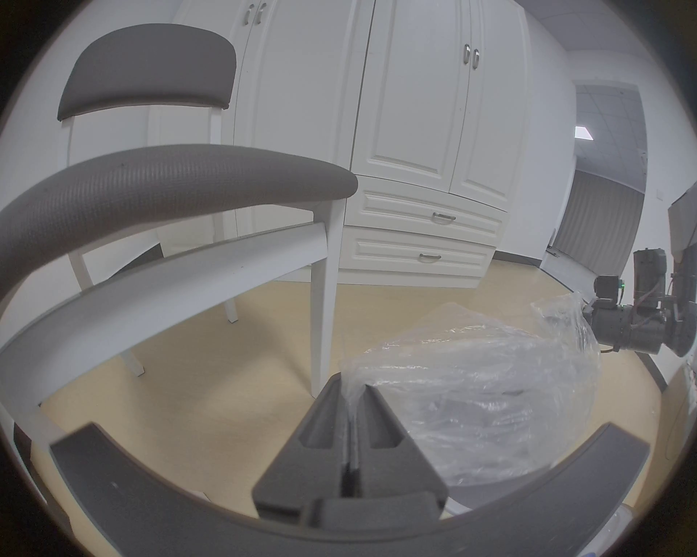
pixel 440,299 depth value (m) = 0.808
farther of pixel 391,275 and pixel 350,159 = pixel 391,275
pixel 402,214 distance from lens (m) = 0.671
